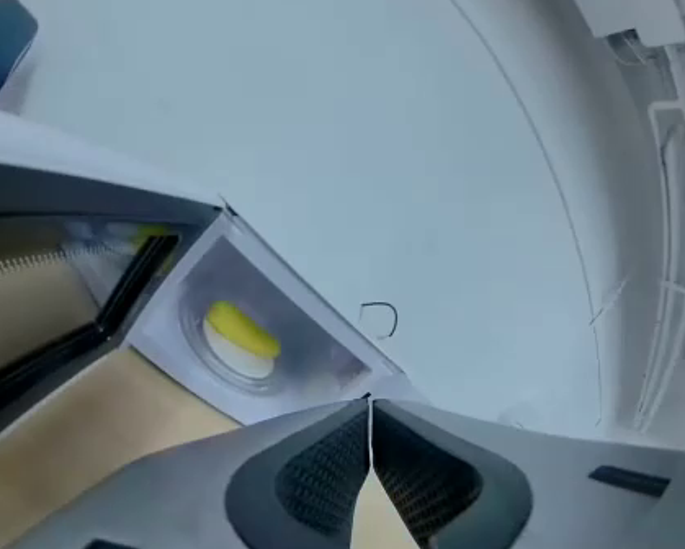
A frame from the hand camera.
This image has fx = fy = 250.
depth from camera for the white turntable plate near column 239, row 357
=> approximately 37.0 centimeters
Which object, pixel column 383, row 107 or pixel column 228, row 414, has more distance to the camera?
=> pixel column 383, row 107
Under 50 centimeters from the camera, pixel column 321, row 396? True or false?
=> true
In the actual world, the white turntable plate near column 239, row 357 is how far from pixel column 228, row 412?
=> approximately 8.7 centimeters
